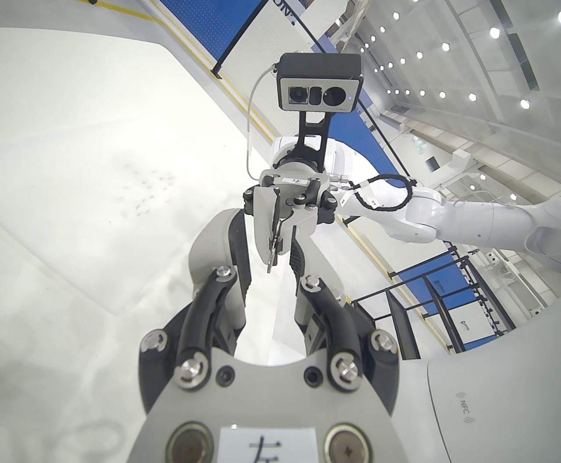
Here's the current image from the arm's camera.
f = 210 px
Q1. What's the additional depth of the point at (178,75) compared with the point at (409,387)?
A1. 20.5 cm

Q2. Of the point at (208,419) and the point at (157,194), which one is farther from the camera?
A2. the point at (157,194)

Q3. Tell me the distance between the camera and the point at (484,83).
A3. 359.1 cm

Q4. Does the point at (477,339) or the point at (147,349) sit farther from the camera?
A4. the point at (477,339)

